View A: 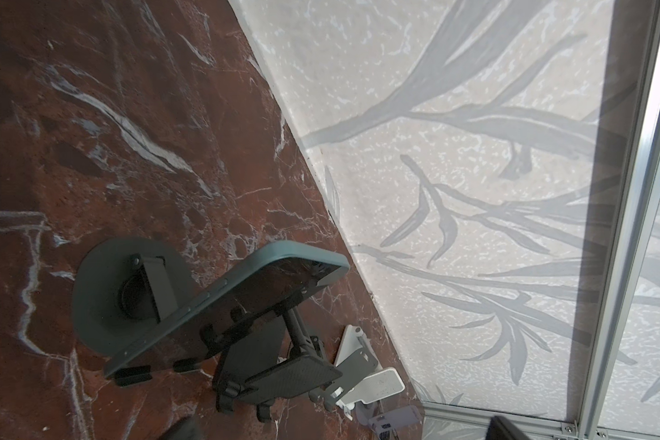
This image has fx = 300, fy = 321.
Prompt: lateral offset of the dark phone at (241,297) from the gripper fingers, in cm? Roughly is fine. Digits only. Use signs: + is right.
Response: -5

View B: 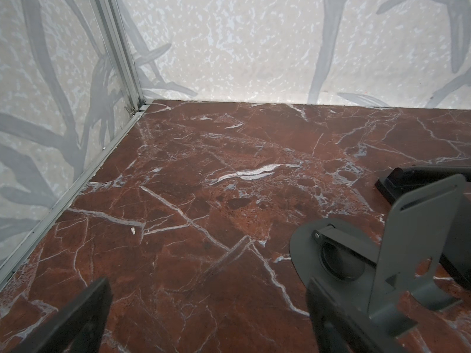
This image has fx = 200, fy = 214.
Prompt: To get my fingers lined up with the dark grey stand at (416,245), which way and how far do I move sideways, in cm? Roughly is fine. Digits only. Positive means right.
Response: +13

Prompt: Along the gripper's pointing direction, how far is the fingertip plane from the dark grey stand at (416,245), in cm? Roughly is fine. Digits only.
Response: 3

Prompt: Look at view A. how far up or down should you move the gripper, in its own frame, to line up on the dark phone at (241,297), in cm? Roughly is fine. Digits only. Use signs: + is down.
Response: -1

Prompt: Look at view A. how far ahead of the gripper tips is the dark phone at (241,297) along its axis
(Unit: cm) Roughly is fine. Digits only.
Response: 6

